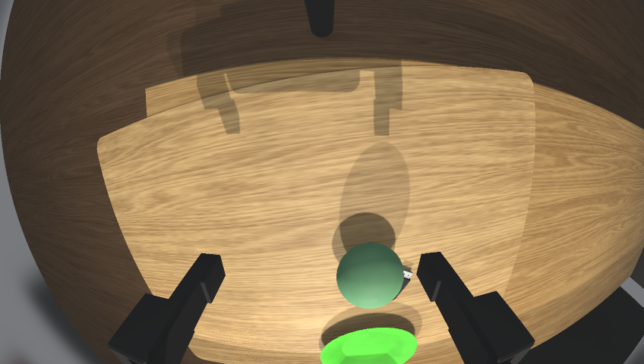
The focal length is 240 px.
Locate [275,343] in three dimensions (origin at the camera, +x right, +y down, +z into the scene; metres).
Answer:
(-0.073, 0.252, 0.303)

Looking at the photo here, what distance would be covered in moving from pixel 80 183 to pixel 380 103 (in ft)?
6.25

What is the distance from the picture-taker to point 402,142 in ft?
0.69

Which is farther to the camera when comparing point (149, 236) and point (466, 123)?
point (149, 236)

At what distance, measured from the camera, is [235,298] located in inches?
10.83

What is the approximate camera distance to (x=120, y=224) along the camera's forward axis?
252mm

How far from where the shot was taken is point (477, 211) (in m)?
0.23

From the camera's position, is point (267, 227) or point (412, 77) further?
point (267, 227)

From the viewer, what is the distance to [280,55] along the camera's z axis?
32.57 inches

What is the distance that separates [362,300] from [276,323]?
0.17m

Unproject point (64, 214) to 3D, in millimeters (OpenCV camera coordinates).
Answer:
(-2154, 270, 1114)

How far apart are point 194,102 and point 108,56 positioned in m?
1.36

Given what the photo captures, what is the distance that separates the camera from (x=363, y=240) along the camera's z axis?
0.24 m

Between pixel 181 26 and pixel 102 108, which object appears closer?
pixel 181 26

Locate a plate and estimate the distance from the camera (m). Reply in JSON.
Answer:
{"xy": [370, 347], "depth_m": 0.295}

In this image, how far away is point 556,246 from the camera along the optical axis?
0.25 meters

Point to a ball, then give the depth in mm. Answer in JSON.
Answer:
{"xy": [370, 275], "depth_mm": 186}

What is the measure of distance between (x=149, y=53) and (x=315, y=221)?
120.2cm

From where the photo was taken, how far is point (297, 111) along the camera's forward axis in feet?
0.68
